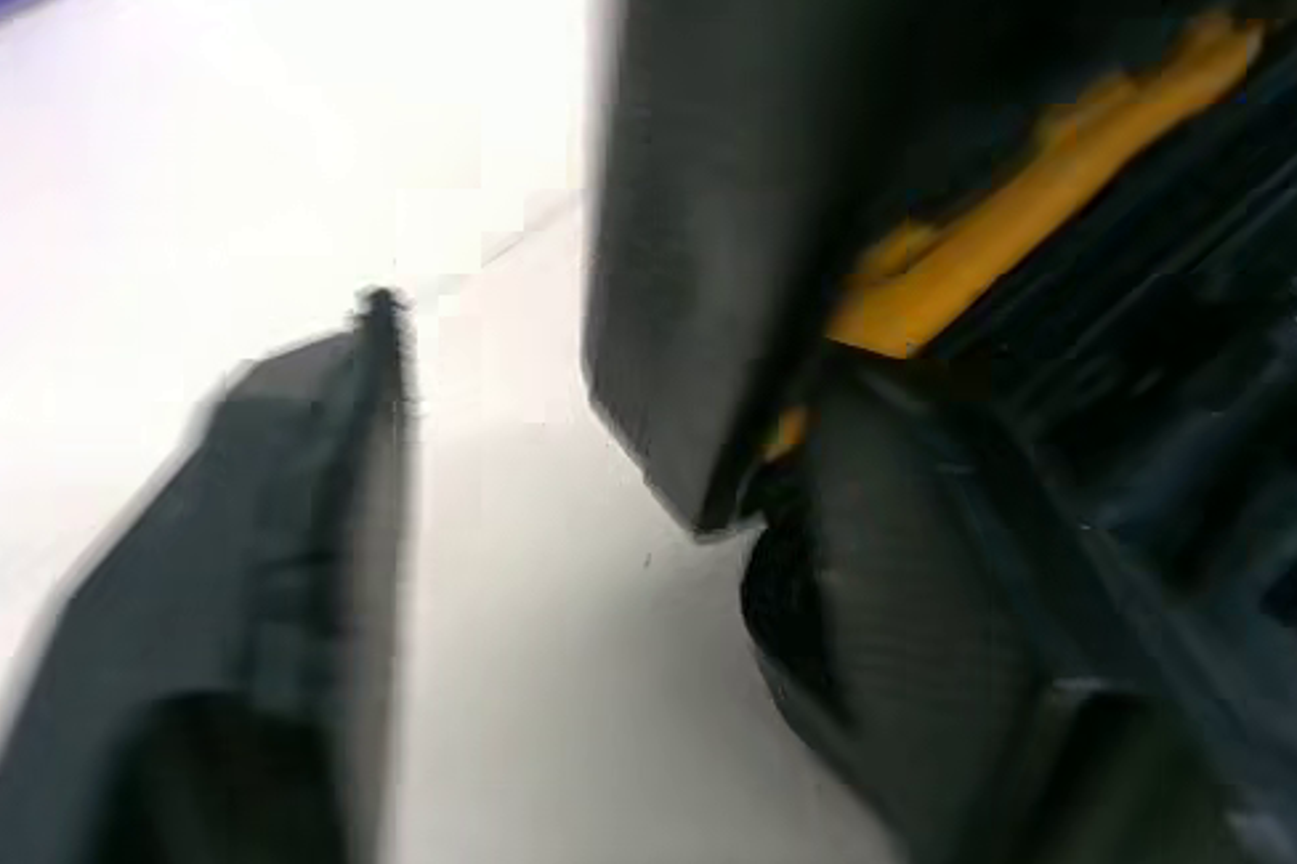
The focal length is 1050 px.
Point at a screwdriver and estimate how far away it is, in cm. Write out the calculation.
Pixel: (1154, 493)
Endpoints: (1229, 345), (1294, 400)
Span in the image = √((1294 - 1229)² + (400 - 345)²) = 85 px
True span ≈ 1.2 cm
Distance from the camera = focal length × true span / span in the image = 1050 × 1.2 / 85 = 14.8 cm
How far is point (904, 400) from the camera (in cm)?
7.8
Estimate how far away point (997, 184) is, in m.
0.107
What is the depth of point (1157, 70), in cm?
11.5
